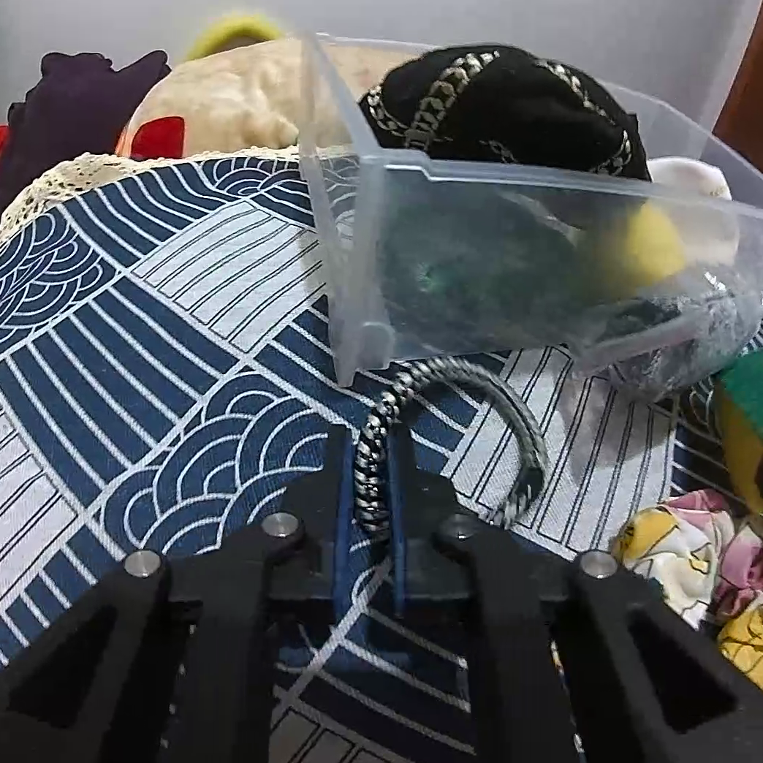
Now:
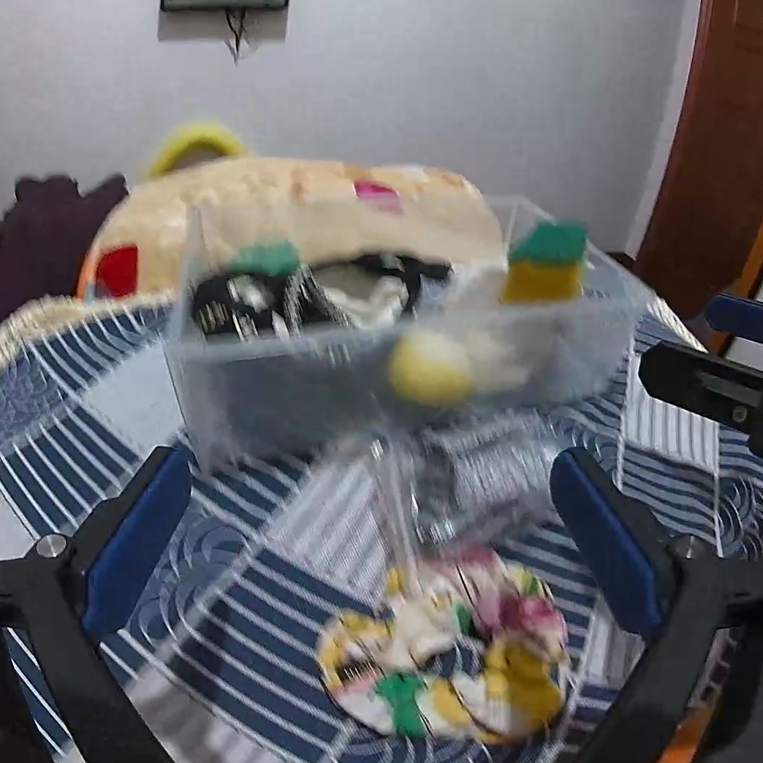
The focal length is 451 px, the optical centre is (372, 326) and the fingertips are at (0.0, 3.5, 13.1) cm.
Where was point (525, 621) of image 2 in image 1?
out of view
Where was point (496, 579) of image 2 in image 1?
[743, 528]
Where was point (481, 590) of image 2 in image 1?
[732, 544]
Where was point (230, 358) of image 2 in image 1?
[463, 177]
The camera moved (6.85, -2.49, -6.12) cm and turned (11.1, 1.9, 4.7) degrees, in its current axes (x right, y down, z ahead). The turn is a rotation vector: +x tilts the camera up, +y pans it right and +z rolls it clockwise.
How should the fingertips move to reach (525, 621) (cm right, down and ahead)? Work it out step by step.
In image 1: out of view, so can't triangulate
Depth ≈ 12.8 cm
Right of the camera ≈ 5.5 cm
Down from the camera ≈ 10.5 cm
Offset = (right, down, depth) − fingertips = (5.5, 10.5, 12.8) − (0.0, 3.5, 13.1) = (5.5, 7.0, -0.3) cm
Would the fingertips close on that exact spot? no
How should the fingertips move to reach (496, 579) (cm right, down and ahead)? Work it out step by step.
In image 1: (743, 528)
Lens distortion: too large to triangulate
Depth ≈ 14.2 cm
Right of the camera ≈ 4.6 cm
Down from the camera ≈ 9.3 cm
Offset = (right, down, depth) − fingertips = (4.6, 9.3, 14.2) − (0.0, 3.5, 13.1) = (4.6, 5.8, 1.1) cm
Would the fingertips close on that exact spot? no
